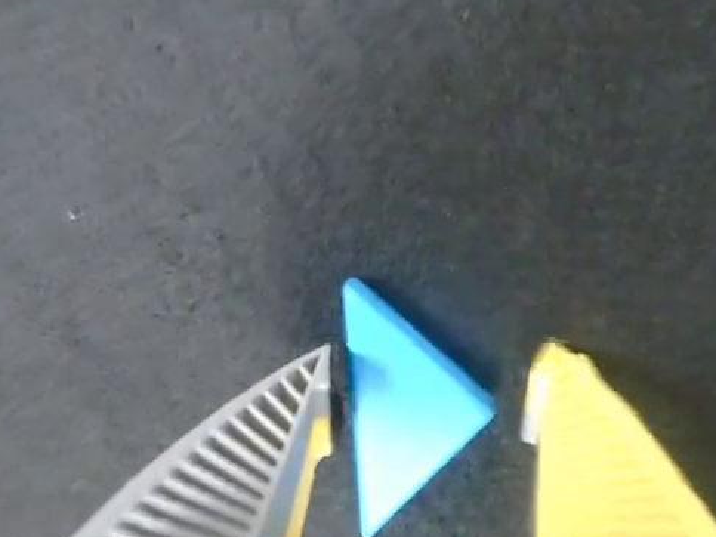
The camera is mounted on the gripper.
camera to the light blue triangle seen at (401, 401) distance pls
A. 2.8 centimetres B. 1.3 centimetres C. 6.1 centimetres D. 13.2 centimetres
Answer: D.
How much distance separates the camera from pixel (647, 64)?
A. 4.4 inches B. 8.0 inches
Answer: A.
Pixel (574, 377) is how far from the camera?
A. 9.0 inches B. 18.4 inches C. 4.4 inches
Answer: C.
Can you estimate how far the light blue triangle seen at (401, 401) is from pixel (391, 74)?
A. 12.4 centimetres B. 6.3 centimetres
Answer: B.
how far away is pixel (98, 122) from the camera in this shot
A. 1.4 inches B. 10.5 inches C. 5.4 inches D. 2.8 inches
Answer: C.
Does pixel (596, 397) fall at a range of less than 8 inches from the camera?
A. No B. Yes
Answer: B.
